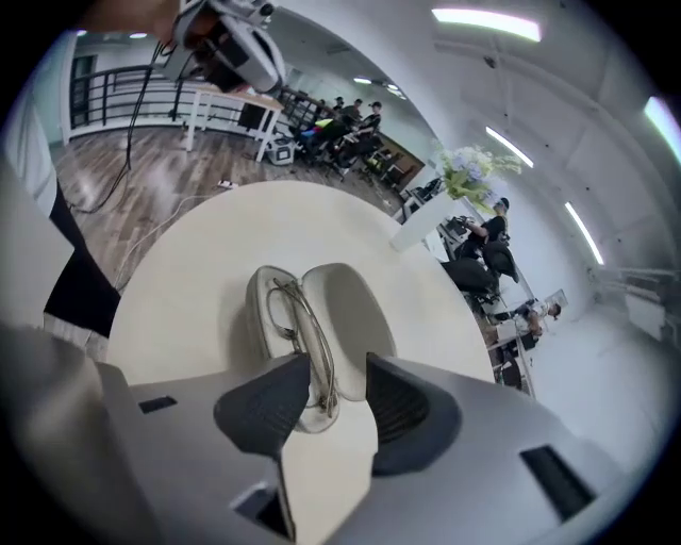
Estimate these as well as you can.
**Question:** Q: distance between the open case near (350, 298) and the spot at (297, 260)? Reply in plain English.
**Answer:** About 10.7 centimeters apart.

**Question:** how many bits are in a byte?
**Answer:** eight

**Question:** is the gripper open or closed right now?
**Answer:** open

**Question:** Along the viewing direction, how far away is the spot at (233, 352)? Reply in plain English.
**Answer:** Around 13.2 centimeters.

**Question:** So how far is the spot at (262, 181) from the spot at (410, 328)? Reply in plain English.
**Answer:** Somewhere around 188.3 centimeters.

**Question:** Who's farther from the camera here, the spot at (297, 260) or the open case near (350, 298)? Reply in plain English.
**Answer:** The spot at (297, 260), it's more distant.

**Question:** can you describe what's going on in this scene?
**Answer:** a gripper is reaching over a pale round table with an open glasses case on it, with a pair of glasses inside. there's a white vase of flowers near the table's far edge, and another device is held up at the top left. behind that is a bright room with a wood-look floor, where several people are sitting around.

